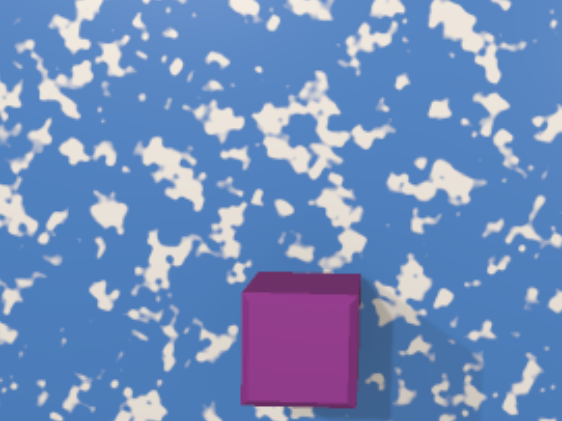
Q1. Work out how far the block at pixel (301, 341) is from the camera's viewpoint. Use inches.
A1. Around 5.0 inches.

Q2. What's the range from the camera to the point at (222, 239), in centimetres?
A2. Roughly 14.8 centimetres.

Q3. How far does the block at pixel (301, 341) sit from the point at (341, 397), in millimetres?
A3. approx 12 millimetres

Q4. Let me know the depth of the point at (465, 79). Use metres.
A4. About 0.138 metres from the camera.

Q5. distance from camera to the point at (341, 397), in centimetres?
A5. That's 12.8 centimetres.

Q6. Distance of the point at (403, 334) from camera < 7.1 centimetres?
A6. No

